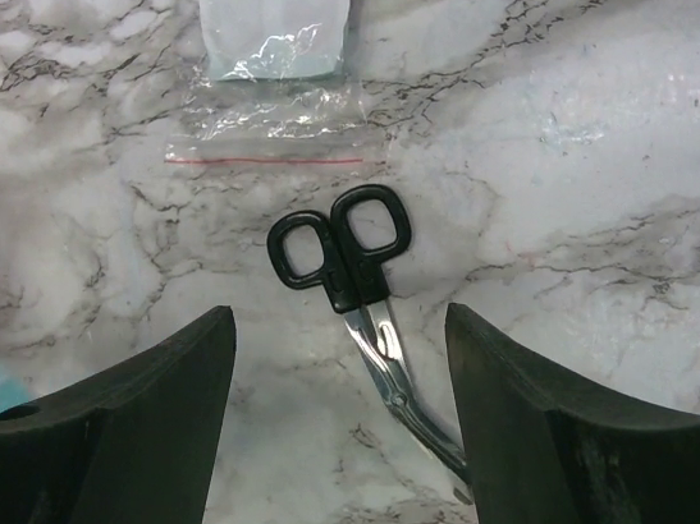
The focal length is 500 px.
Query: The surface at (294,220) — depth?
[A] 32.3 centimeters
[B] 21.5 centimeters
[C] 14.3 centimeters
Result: B
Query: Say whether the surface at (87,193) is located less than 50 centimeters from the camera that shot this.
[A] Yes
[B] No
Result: A
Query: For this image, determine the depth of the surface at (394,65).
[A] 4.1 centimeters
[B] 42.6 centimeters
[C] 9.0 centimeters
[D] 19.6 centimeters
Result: D
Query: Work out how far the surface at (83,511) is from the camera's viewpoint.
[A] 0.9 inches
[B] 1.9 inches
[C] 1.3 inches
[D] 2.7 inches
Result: D
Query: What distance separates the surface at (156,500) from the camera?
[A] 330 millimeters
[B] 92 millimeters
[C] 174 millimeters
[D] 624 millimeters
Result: B
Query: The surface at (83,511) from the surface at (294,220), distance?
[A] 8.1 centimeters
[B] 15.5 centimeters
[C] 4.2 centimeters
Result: B
